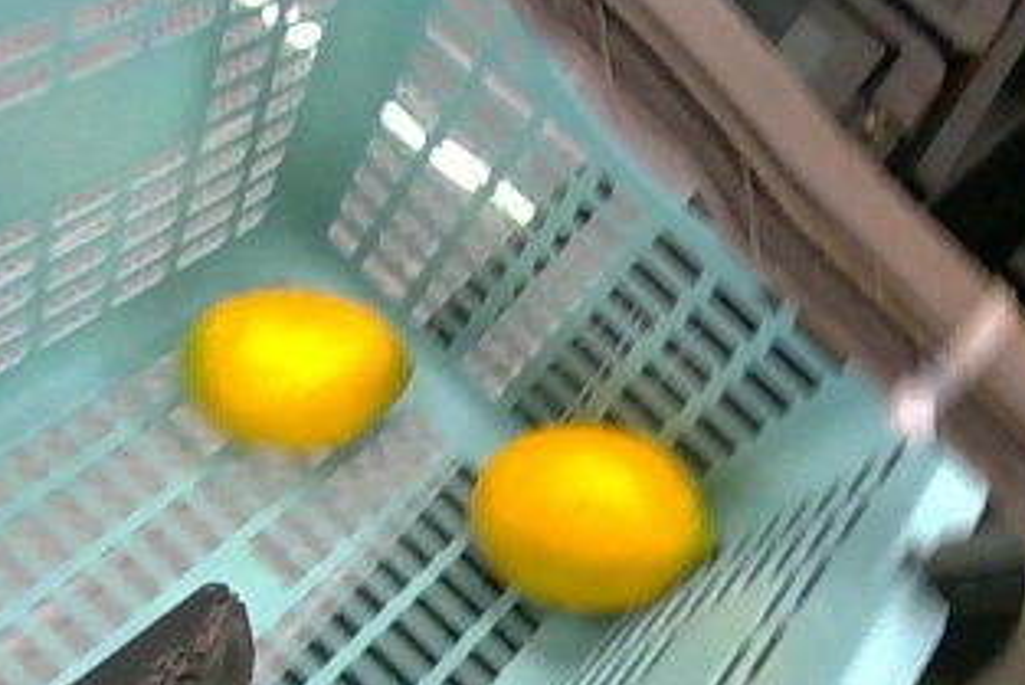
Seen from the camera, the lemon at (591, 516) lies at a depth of 0.459 m.
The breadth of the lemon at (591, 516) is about 0.076 m.
